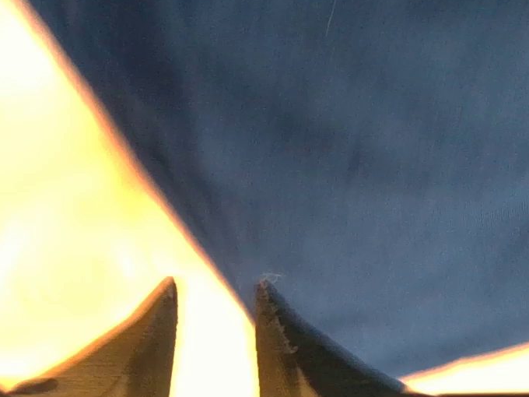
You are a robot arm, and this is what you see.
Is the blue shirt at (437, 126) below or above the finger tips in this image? Above
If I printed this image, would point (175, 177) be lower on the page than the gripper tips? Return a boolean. False
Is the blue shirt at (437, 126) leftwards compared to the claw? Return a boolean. False
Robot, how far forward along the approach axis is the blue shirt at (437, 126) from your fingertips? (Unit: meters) Roughly 0.046 m
